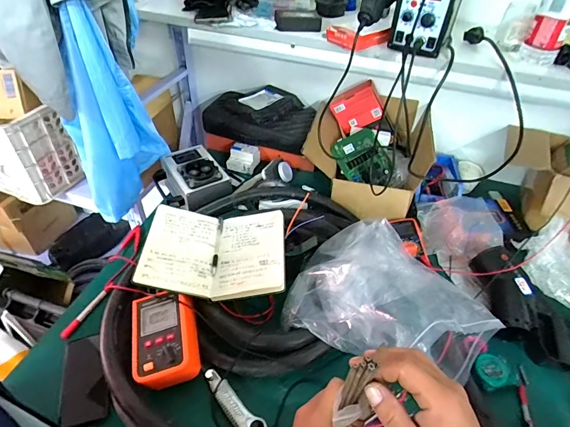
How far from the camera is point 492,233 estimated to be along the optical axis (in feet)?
2.967

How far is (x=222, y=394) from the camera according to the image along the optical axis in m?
0.645

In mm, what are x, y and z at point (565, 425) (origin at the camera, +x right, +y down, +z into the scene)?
(493, 373, 654)

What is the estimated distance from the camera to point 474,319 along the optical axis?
641 millimetres

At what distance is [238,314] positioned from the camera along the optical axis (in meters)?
0.747

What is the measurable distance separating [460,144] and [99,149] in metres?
0.957

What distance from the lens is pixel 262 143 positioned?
1.059 metres

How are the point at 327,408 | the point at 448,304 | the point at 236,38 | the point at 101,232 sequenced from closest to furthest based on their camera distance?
1. the point at 327,408
2. the point at 448,304
3. the point at 236,38
4. the point at 101,232

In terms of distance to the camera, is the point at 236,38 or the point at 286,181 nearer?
the point at 236,38

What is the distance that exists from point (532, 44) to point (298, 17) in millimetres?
452

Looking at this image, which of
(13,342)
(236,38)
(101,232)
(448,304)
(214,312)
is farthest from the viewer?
(101,232)

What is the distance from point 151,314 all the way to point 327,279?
0.329 meters

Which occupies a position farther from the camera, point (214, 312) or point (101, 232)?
point (101, 232)

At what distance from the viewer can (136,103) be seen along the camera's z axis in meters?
0.835

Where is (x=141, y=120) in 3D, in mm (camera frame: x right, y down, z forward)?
(-328, -213, 862)

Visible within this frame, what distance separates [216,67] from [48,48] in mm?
613

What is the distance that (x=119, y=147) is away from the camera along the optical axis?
821mm

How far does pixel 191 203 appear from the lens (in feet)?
2.970

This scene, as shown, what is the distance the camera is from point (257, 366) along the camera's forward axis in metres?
0.669

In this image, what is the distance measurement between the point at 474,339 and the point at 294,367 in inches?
14.96

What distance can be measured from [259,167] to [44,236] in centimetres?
157.1

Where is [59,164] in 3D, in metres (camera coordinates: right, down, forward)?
(-0.690, -0.150, 1.153)

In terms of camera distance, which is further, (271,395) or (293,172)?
(293,172)
